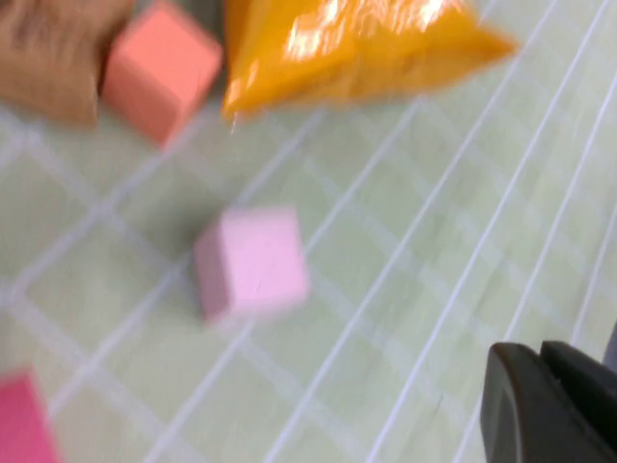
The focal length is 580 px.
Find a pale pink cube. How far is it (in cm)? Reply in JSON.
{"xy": [253, 261], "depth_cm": 23.8}
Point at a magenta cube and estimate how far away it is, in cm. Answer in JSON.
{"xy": [19, 424], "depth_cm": 20.6}
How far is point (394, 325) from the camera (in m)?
0.303
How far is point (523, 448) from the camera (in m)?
0.076
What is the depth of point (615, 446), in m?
0.083
